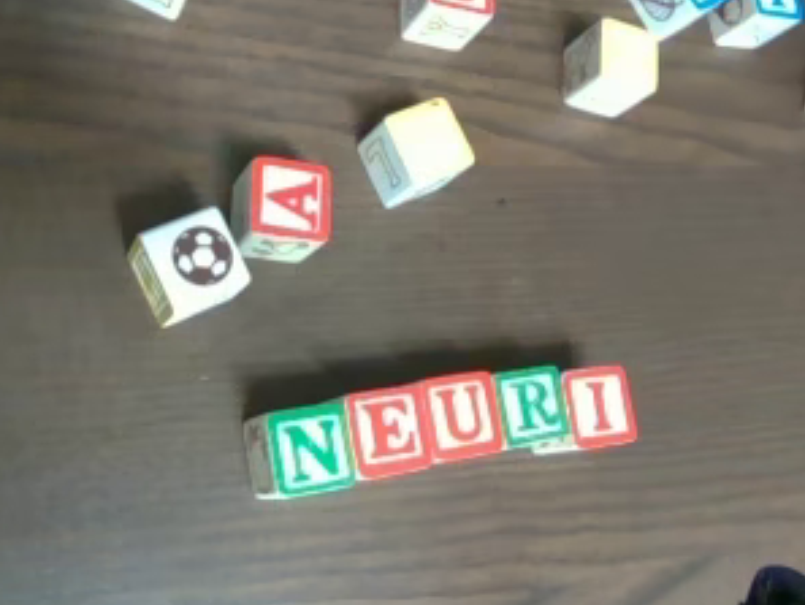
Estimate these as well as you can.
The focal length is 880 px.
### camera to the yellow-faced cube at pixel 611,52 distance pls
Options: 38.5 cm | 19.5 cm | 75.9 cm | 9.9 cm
38.5 cm

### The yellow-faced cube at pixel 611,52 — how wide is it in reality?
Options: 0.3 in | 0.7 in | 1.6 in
1.6 in

